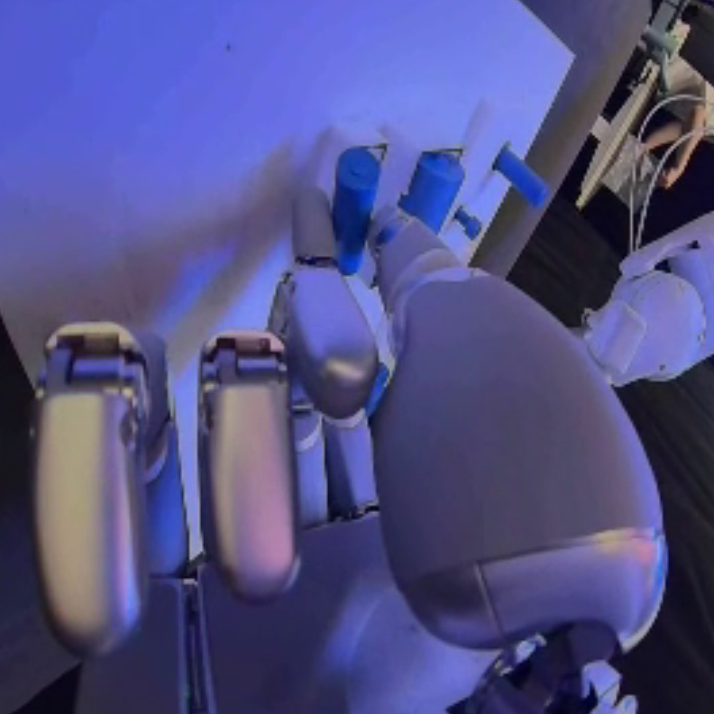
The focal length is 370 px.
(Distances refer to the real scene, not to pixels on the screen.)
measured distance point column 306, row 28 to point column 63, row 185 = 73 millimetres
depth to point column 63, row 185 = 66 millimetres
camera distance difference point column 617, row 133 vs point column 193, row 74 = 1108 millimetres
